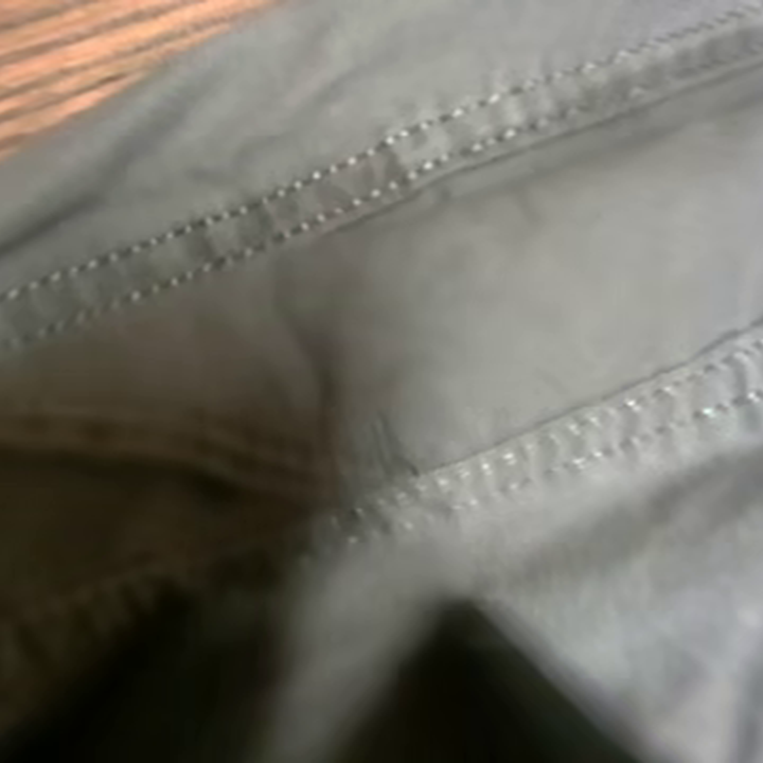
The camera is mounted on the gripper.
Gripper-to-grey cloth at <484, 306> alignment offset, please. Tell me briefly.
0.027 m to the right and 0.032 m up.
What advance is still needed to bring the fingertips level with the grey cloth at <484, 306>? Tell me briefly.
The grey cloth at <484, 306>: 0.043 m.
